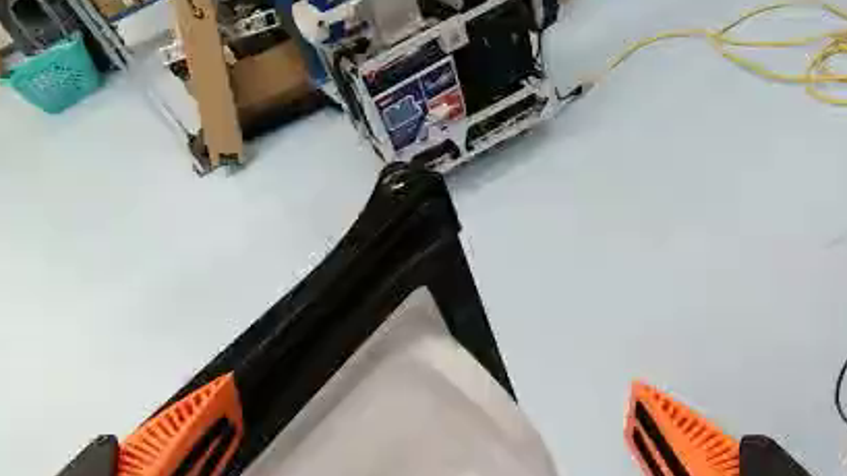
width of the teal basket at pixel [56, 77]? That'd be about 0.476 m.
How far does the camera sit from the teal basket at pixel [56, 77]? I'd say 3.198 m.
